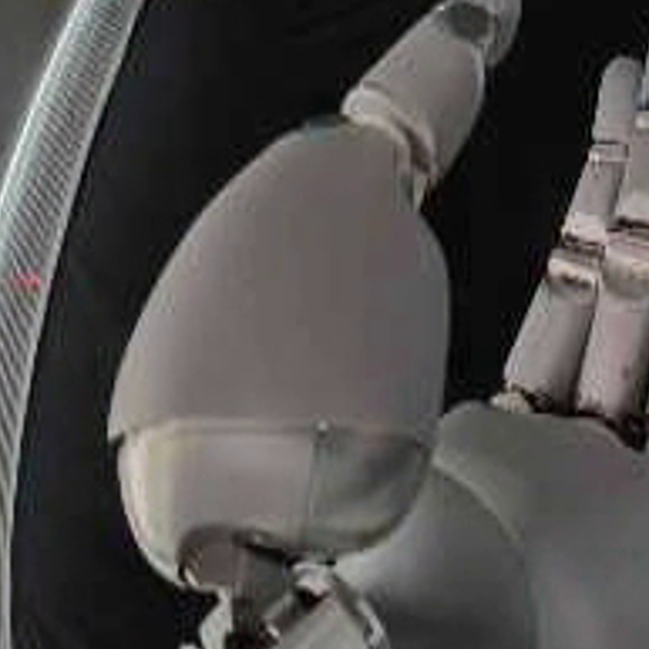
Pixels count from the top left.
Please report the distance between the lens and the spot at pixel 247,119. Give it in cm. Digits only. 104.3
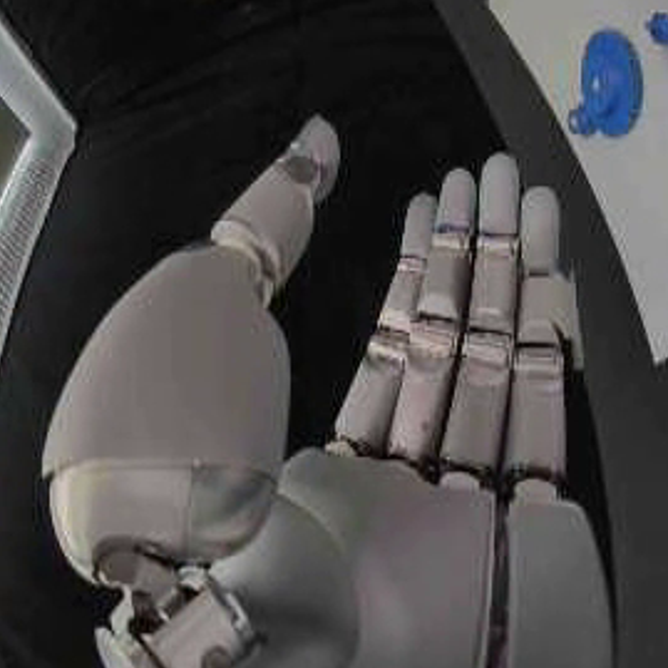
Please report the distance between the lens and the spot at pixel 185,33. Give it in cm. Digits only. 102.2
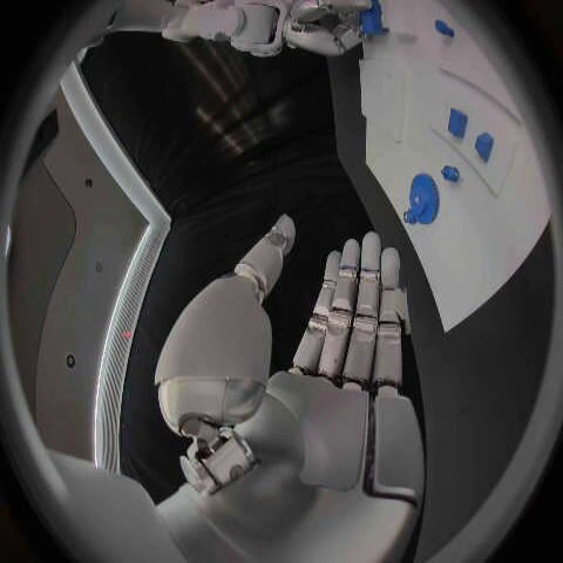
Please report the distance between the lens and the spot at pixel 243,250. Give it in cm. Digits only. 91.3
